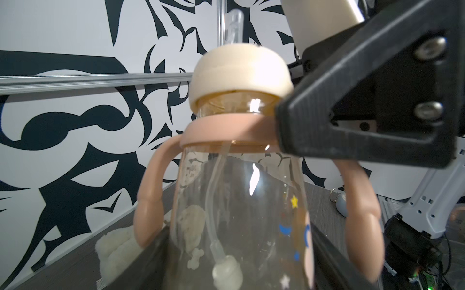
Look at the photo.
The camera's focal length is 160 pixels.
- What movement along the gripper's own three axes takes its tips to the cream plush dog at pixel (x=113, y=248)? Round it.
- 25 centimeters to the left; 24 centimeters down; 14 centimeters forward
